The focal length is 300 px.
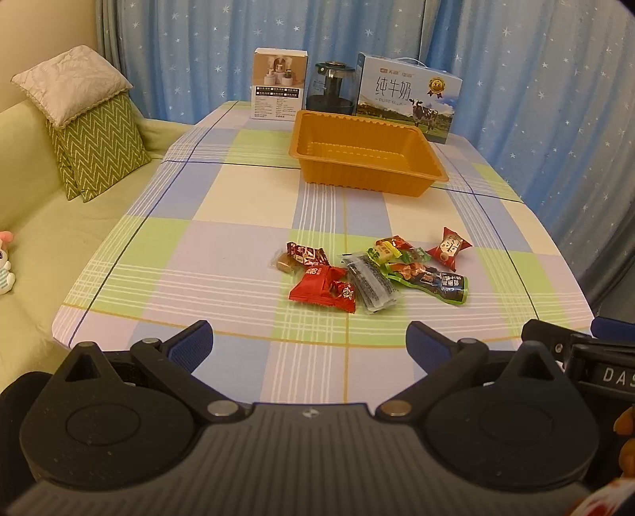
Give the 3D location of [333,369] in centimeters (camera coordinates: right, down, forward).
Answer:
(2.3, 11.5, 27.2)

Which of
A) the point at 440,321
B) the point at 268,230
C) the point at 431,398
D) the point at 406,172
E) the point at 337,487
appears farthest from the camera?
the point at 406,172

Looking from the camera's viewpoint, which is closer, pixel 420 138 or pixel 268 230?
pixel 268 230

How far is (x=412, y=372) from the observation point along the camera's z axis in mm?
274

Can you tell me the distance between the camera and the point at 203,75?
1068mm

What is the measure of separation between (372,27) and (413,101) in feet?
1.316

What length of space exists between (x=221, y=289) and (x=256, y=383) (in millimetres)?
121

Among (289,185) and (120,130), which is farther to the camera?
(120,130)

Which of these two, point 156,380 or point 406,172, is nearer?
point 156,380

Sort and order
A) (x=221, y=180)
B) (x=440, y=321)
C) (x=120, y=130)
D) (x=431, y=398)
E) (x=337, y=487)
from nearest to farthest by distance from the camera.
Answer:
(x=337, y=487)
(x=431, y=398)
(x=440, y=321)
(x=221, y=180)
(x=120, y=130)

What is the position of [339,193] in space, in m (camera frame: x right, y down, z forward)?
(0.050, -0.098, 0.496)

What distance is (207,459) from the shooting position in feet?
0.140

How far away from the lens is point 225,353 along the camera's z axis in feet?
0.896

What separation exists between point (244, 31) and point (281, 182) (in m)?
0.836

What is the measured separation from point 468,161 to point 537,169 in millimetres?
447

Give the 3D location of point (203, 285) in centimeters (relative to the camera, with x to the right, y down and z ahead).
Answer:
(-12.5, 4.0, 32.9)

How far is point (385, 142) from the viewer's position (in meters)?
0.607

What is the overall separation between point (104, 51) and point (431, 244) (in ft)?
5.665

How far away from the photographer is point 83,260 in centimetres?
72.4

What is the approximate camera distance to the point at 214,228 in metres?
0.401

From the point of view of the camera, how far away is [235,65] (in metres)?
0.991

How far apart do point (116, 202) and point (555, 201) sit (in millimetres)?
1770

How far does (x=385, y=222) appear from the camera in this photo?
0.452 m
